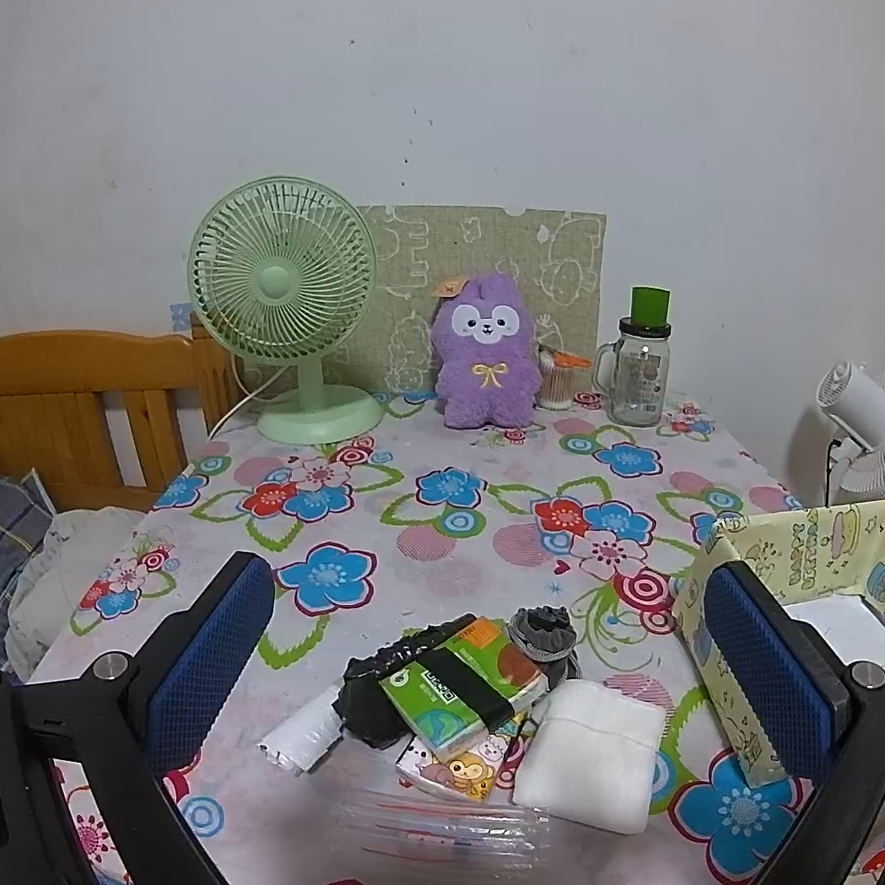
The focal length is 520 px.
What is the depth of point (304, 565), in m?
0.412
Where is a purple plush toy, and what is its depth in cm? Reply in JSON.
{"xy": [486, 351], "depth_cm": 67.6}
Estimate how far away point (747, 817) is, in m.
0.194
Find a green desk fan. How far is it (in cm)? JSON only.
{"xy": [283, 292], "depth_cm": 51.0}
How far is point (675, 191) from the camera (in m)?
0.727
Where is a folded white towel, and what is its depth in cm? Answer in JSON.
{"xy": [591, 756], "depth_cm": 22.9}
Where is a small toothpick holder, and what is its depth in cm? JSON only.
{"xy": [558, 385], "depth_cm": 74.4}
